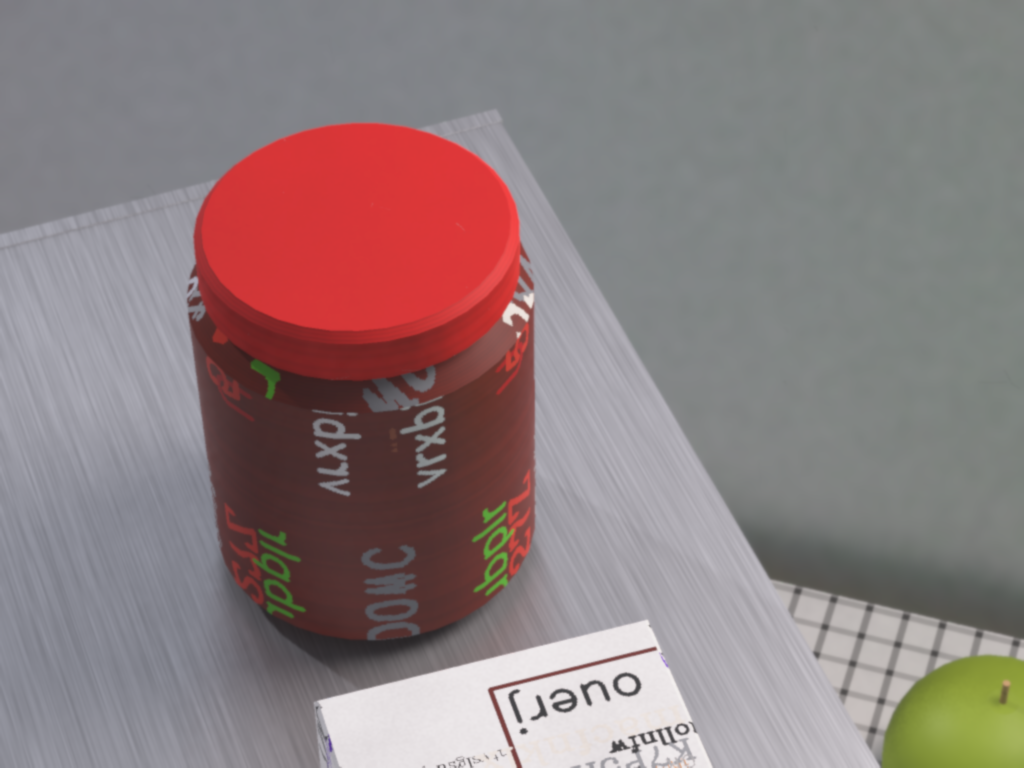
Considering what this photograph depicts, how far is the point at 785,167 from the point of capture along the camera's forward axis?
94.5cm

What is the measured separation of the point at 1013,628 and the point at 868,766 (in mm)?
460

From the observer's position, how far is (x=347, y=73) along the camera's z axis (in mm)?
979

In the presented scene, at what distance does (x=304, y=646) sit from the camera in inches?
25.74

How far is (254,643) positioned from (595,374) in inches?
4.82

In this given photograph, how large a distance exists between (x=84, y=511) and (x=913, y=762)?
0.365 metres

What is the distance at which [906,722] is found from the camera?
0.946 metres

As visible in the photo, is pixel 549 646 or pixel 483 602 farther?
pixel 483 602

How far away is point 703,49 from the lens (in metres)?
0.920

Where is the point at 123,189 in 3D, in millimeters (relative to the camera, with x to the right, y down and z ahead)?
(-151, -75, 1059)

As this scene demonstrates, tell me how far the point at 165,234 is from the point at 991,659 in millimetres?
357

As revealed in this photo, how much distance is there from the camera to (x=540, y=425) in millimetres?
704

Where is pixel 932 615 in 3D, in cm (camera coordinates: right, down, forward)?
(16.6, 9.2, 108.2)

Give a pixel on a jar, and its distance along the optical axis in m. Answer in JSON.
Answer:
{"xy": [366, 379], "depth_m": 0.589}

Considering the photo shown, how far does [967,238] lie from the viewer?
94.1 cm

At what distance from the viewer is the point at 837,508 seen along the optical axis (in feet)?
3.466
